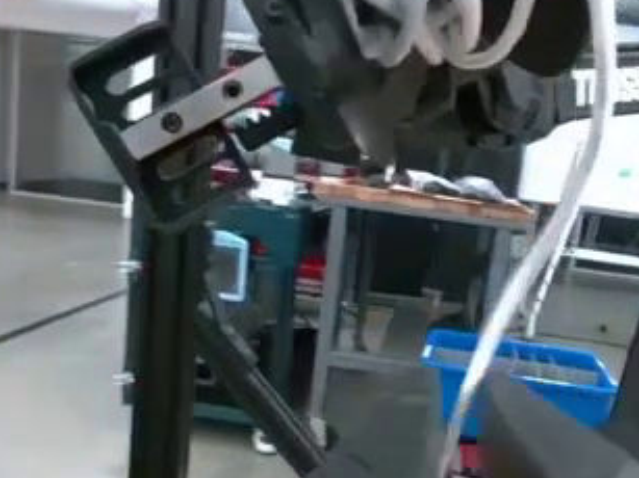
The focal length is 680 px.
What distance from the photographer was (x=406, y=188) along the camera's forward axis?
2.33 meters

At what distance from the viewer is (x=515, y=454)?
0.07 metres

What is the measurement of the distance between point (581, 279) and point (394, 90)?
15.652 feet

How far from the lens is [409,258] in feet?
10.57

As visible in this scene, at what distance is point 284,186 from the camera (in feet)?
7.74

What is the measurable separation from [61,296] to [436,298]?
230.1cm

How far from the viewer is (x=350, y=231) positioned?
7.819 ft

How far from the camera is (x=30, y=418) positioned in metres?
2.49

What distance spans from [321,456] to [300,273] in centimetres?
203.3

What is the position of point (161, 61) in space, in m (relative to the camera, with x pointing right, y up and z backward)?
(-0.049, 0.056, -0.224)

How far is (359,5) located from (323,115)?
3.3 centimetres

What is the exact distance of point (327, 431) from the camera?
242.4cm

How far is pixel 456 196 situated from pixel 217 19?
1.83 metres

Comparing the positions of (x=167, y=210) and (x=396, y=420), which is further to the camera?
(x=167, y=210)

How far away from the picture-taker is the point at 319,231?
2.50m

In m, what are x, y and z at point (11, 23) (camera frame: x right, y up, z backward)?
(-2.224, 1.563, -5.298)

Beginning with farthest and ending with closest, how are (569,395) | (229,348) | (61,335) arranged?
(61,335)
(569,395)
(229,348)

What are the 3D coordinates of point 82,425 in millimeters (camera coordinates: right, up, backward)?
(-838, -670, -2475)

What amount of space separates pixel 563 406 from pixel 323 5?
5.762 feet

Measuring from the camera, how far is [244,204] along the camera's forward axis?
2.28 meters

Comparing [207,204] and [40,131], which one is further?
[40,131]

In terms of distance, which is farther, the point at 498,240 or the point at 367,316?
the point at 367,316

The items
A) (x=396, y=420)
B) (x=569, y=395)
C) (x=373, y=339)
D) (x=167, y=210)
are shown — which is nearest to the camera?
(x=396, y=420)
